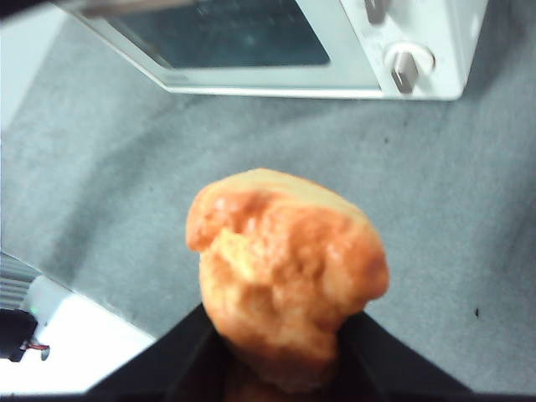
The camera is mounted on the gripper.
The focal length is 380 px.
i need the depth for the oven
33.7 centimetres.
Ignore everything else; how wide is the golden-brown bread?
4.4 centimetres.
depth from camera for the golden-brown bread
7.8 centimetres.
